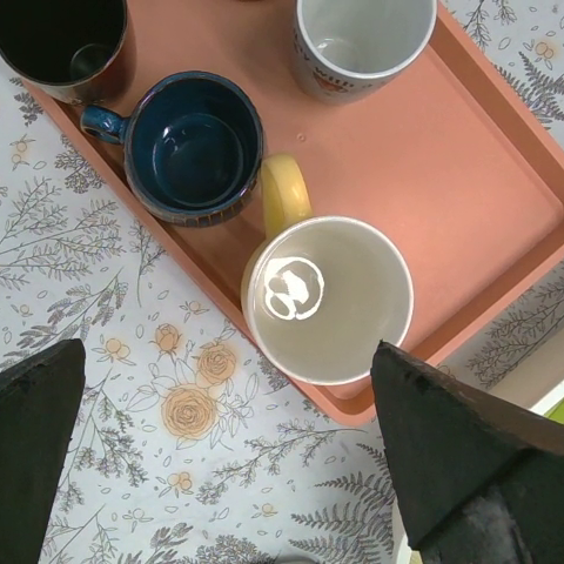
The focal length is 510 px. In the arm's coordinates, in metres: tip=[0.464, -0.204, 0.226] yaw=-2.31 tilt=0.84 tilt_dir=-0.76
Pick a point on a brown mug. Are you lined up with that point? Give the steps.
Brown mug: pixel (61, 40)
Spot straight below the gripper: (219, 308)
Offset right in the image ≈ -0.092 m
Offset up in the image ≈ 0.156 m
Image right, in the arm's axes = (cos(yaw), sin(yaw)) = (cos(-2.31), sin(-2.31)) = (-0.674, -0.739)
Image up, in the arm's axes = (-sin(yaw), cos(yaw)) = (0.739, -0.674)
Move = offset right · image right + offset up · image up = -0.092 · (-0.674, -0.739) + 0.156 · (0.739, -0.674) = (0.177, -0.037) m
Goal = tip + move = (0.464, -0.204) + (0.177, -0.037) = (0.641, -0.241) m
Length of the move = √(0.177² + (-0.037)²) = 0.181 m
Lined up (within 0.02 m)? 0.181 ≥ 0.02, so no
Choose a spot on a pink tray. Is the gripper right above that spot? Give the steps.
Pink tray: pixel (431, 159)
Spot straight below the gripper: (219, 308)
Offset right in the image ≈ 0.143 m
Offset up in the image ≈ 0.100 m
Image right, in the arm's axes = (cos(yaw), sin(yaw)) = (cos(-2.31), sin(-2.31)) = (-0.674, -0.739)
Image up, in the arm's axes = (-sin(yaw), cos(yaw)) = (0.739, -0.674)
Move = offset right · image right + offset up · image up = 0.143 · (-0.674, -0.739) + 0.100 · (0.739, -0.674) = (-0.022, -0.173) m
Goal = tip + move = (0.464, -0.204) + (-0.022, -0.173) = (0.442, -0.377) m
Length of the move = √((-0.022)² + (-0.173)²) = 0.174 m
Lined up (within 0.02 m)? 0.174 ≥ 0.02, so no
